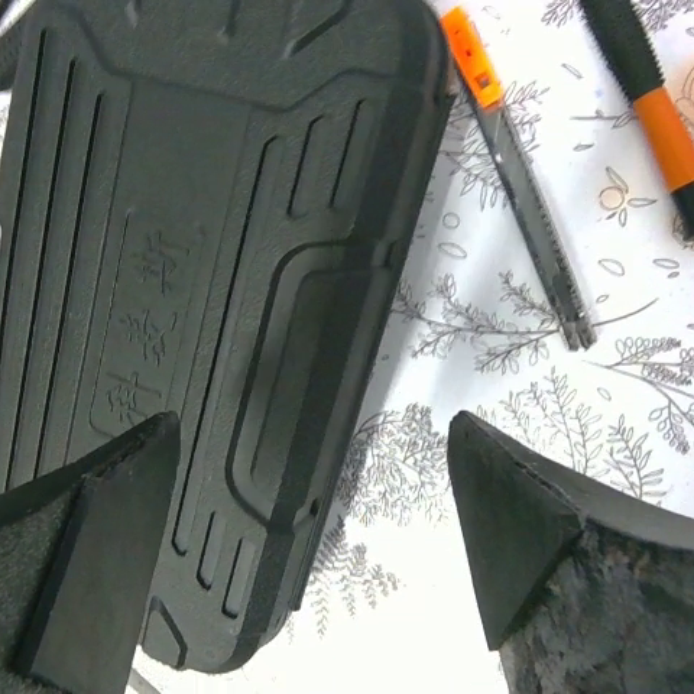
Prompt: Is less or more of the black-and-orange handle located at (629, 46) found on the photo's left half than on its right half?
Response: less

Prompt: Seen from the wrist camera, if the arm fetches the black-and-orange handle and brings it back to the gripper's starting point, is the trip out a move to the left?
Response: no

